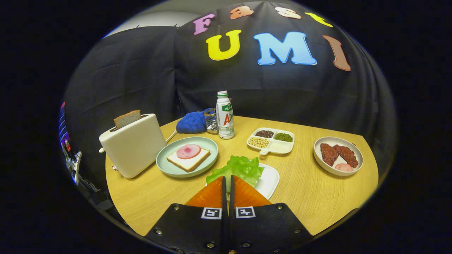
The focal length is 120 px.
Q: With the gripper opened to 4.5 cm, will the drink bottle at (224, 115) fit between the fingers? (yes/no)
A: No
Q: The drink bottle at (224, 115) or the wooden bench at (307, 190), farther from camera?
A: The drink bottle is farther.
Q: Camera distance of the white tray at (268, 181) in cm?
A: I'd estimate 23.7 cm.
